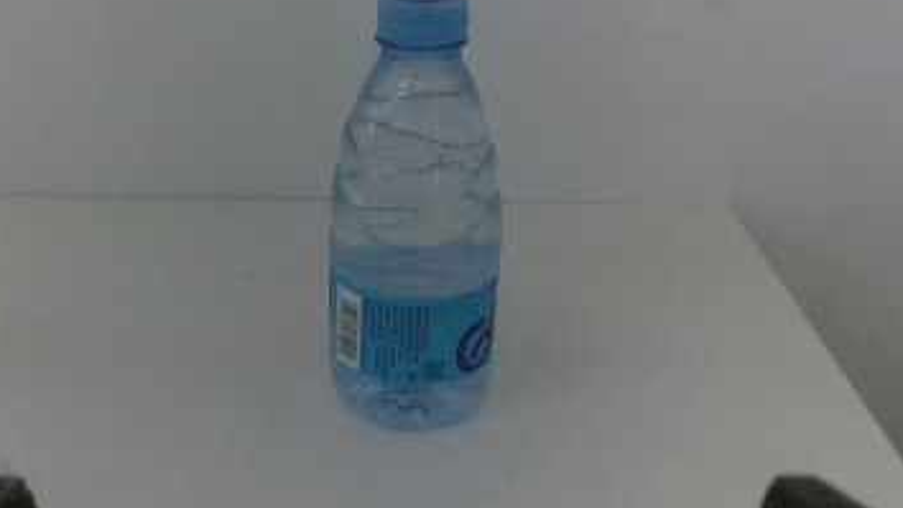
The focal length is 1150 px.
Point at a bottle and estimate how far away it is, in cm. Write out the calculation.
Location: (414, 182)
Edges: (332, 208), (501, 208)
Size in the image = 501 − 332 = 169 px
Real size ≈ 6.2 cm
Distance = focal length × real size / size in the image = 1150 × 6.2 / 169 = 42.2 cm
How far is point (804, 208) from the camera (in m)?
0.65
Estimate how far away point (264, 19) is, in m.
0.61
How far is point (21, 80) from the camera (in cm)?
62.5
